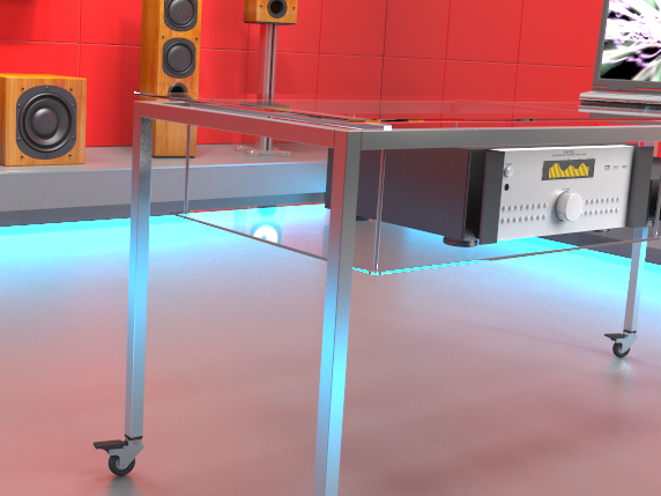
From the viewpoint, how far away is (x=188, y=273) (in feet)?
11.4

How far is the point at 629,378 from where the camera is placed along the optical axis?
265 centimetres

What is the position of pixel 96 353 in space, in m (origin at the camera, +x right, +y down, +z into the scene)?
(-0.59, 0.26, 2.54)

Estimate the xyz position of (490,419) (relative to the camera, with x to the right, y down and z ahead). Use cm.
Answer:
(35, 37, 228)

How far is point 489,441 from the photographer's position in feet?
7.07

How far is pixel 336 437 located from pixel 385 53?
4897 mm

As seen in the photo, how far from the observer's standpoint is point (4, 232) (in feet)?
13.0

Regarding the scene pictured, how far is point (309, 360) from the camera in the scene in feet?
8.57

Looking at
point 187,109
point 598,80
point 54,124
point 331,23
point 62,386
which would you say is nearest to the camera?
point 187,109

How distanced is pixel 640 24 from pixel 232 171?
2409 mm

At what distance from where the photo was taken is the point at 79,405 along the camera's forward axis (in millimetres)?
2175

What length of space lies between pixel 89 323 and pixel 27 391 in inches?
22.8

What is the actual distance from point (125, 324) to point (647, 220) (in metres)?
1.47

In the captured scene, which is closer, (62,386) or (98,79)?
(62,386)

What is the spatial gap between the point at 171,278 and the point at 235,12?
238 cm

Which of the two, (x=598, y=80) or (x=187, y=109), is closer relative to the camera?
(x=187, y=109)

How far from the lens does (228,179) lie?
15.0ft

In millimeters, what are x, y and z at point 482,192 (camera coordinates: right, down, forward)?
(234, -86, 1612)

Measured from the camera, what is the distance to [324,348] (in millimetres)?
1391

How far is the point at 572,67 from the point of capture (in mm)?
5123

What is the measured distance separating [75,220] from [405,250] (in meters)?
2.99

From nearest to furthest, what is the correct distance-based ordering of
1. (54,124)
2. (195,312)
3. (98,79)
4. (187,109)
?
(187,109) → (195,312) → (54,124) → (98,79)

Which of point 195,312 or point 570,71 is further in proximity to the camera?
point 570,71
